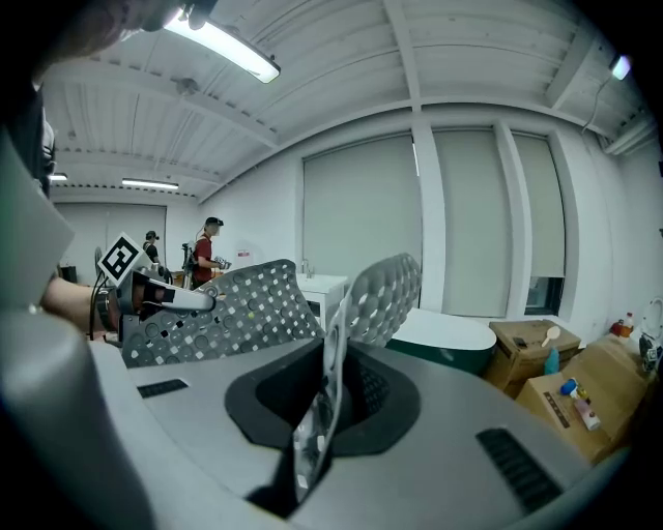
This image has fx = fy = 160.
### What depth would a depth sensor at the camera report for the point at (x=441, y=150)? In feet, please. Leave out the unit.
4.3

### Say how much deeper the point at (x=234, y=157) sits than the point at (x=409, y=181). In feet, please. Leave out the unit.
2.5

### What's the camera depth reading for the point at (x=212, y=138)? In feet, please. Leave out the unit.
5.5

